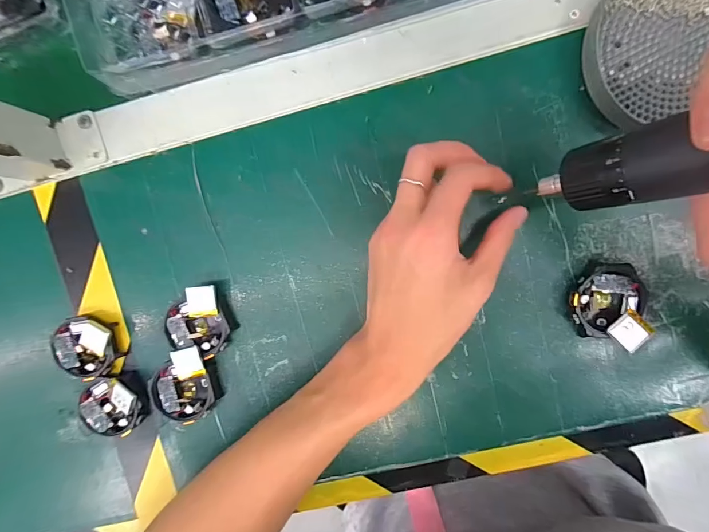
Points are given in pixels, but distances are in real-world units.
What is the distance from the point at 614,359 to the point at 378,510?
1.071ft

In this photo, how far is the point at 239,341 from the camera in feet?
0.941

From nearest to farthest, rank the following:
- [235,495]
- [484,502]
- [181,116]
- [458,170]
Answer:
[458,170]
[235,495]
[181,116]
[484,502]

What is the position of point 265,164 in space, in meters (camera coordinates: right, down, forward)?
(-0.066, -0.075, 0.275)

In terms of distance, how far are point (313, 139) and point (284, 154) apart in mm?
24

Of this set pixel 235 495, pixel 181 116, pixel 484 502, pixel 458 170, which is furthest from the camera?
pixel 484 502

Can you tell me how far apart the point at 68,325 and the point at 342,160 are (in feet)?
0.816

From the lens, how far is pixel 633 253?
0.847ft

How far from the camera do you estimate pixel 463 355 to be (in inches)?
10.72

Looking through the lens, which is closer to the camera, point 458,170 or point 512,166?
point 458,170

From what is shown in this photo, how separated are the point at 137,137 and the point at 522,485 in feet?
1.668

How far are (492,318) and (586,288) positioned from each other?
0.218 feet

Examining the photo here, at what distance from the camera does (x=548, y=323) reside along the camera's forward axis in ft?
0.873

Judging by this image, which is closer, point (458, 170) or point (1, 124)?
point (458, 170)

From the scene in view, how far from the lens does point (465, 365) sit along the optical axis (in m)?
0.273

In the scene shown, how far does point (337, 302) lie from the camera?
277mm

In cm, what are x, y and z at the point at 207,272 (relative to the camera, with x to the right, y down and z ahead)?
(-11.3, 0.5, 28.6)

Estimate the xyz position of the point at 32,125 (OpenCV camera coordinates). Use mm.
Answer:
(-235, -102, 274)

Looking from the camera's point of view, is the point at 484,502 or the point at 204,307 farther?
the point at 484,502

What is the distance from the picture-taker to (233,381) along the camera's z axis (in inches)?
11.43

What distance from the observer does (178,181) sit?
0.279 metres

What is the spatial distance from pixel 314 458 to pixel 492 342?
0.148 meters

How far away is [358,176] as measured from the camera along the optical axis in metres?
0.269
